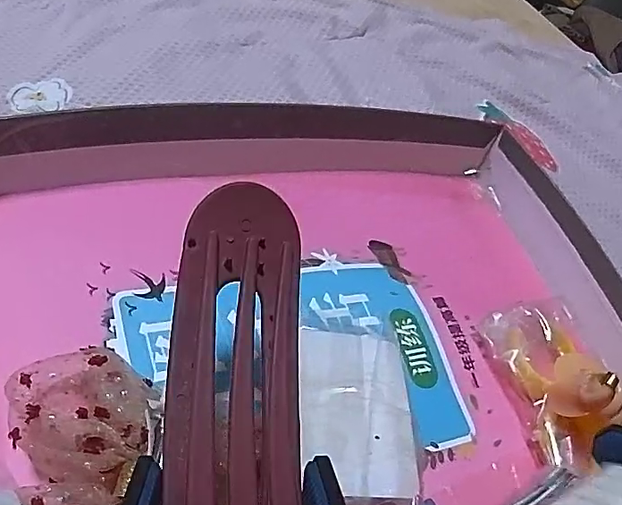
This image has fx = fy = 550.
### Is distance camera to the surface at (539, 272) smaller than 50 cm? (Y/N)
Y

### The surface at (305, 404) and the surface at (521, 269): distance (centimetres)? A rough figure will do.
17 cm

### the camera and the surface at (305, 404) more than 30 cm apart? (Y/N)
N

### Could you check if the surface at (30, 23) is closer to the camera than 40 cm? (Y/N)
Y

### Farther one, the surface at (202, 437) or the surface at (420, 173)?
The surface at (420, 173)

